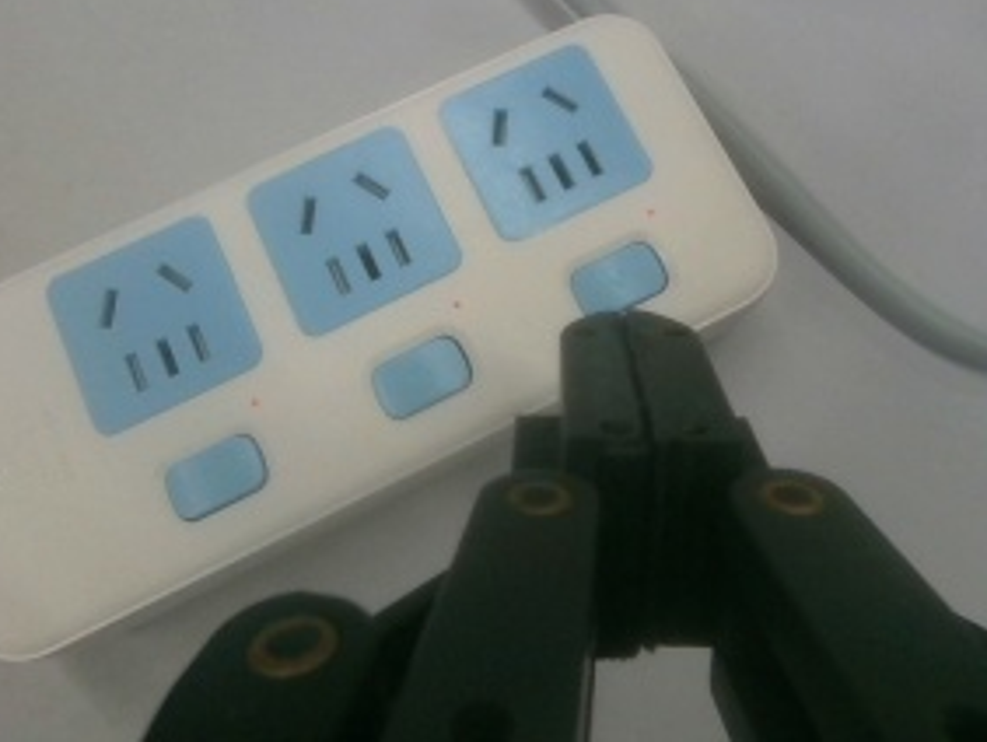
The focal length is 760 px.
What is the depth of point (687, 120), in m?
0.156
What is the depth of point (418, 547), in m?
0.166
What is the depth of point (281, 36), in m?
0.192
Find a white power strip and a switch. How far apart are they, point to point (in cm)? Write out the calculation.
White power strip: at (323, 323), depth ~ 14.6 cm
Switch: at (617, 278), depth ~ 14.8 cm
Difference across the image ~ 5.7 cm
Depth difference = 14.8 - 14.6 = 0.2 cm
Straight-line distance = sqrt(difference across the image**2 + depth difference**2) = sqrt(5.7**2 + 0.2**2) = 5.7 cm
